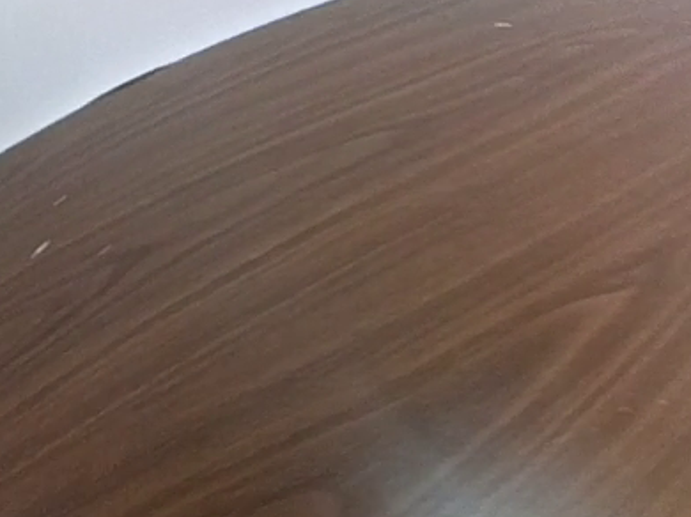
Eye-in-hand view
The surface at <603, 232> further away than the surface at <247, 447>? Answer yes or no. yes
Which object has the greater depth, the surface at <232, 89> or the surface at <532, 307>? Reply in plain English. The surface at <232, 89>, it's more distant.
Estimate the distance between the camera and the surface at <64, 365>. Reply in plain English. Looks like 301 millimetres.
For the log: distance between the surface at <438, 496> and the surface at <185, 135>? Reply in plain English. Looks like 324 millimetres.
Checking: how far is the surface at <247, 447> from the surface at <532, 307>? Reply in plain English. Approximately 151 millimetres.
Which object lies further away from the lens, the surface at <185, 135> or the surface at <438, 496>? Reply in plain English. Farther: the surface at <185, 135>
